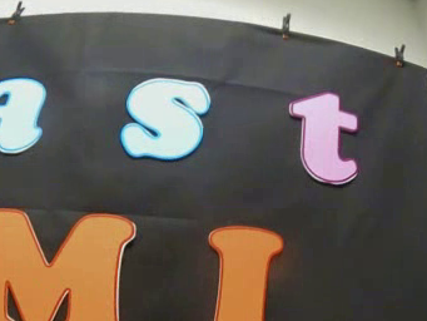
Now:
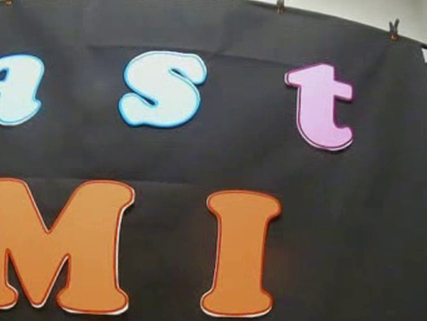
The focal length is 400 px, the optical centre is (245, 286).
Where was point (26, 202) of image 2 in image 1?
[27, 234]
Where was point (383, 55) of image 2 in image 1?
[389, 83]
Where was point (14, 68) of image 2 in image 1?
[15, 92]
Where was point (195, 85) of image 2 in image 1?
[199, 116]
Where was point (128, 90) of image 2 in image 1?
[130, 120]
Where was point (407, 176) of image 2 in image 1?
[411, 208]
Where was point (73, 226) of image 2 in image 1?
[73, 260]
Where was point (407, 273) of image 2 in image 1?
[409, 308]
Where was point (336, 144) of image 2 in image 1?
[340, 178]
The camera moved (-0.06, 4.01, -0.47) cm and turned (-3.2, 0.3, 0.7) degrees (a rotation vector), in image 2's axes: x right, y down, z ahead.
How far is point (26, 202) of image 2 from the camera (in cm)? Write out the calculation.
Same point in image 1: (27, 234)
Lens distortion: too large to triangulate
Depth ~ 73.1 cm
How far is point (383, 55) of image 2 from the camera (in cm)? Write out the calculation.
Same point in image 1: (389, 83)
Lens distortion: too large to triangulate
Depth ~ 94.3 cm
